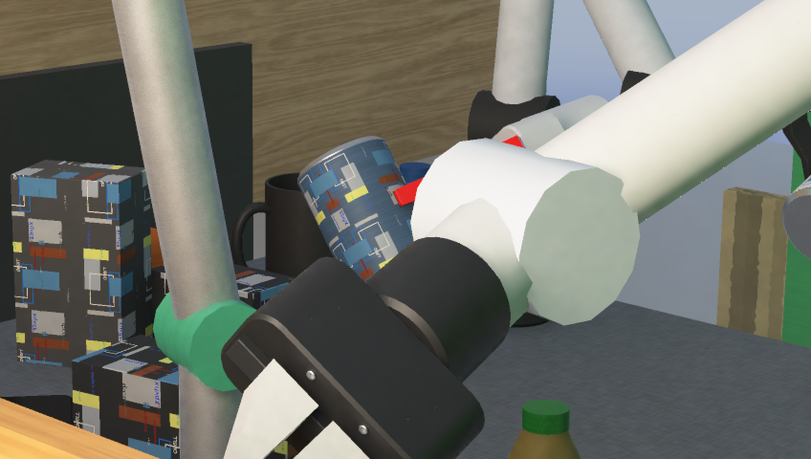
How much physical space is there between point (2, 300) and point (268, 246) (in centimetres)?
31.9

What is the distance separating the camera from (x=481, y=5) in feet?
20.477

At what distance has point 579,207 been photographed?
1005mm

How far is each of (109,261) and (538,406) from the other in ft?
1.679

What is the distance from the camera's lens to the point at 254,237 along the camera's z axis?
5136 millimetres

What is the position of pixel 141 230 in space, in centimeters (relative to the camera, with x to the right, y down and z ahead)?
(-22.3, 0.1, 167.1)

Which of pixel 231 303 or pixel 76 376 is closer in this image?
pixel 231 303

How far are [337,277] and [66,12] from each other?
13.055 feet

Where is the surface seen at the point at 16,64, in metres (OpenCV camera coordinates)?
(-0.917, -0.389, 4.684)

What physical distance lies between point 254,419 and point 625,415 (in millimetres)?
735

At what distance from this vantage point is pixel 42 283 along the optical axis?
1.662 m

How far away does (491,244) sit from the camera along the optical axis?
3.224 ft

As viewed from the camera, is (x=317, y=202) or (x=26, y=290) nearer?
(x=317, y=202)

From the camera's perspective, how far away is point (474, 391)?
162.6 centimetres

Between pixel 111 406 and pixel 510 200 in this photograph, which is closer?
pixel 510 200

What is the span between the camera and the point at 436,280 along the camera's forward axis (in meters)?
0.950

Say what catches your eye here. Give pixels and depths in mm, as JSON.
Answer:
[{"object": "box", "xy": [79, 258], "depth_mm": 1646}]

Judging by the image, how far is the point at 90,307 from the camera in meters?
1.654
